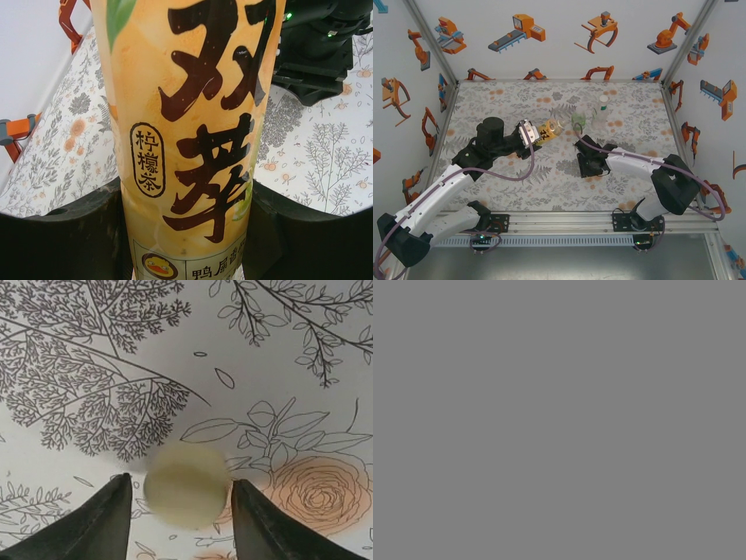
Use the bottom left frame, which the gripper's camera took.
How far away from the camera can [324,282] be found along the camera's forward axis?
0.384ft

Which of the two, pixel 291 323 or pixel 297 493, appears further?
pixel 297 493

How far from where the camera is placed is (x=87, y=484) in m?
0.16

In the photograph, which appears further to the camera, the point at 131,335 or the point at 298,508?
the point at 298,508

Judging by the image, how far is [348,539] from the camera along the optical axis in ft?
0.54

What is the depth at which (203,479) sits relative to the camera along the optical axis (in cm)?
13.7

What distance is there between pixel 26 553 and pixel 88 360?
73 mm

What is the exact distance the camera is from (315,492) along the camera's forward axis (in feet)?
0.50

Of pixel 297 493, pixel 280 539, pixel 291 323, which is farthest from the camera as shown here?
pixel 297 493

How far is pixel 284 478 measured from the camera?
5.95 inches

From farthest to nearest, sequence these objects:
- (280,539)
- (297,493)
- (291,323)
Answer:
(297,493) > (291,323) > (280,539)

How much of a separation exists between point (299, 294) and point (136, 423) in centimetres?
6.7

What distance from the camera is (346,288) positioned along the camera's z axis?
0.12 meters

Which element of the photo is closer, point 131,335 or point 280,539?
point 280,539

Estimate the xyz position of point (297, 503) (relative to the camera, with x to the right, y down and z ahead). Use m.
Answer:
(0.042, 0.031, 0.156)

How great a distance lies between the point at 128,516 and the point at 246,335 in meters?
0.07

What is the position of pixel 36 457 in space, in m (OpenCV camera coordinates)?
(-0.057, 0.014, 0.158)

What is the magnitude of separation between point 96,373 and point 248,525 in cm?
6.9

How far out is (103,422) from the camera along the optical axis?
147mm

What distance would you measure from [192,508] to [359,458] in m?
0.06

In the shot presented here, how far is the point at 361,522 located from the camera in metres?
0.16

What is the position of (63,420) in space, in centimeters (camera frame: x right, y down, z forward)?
(-4.4, 0.0, 14.8)
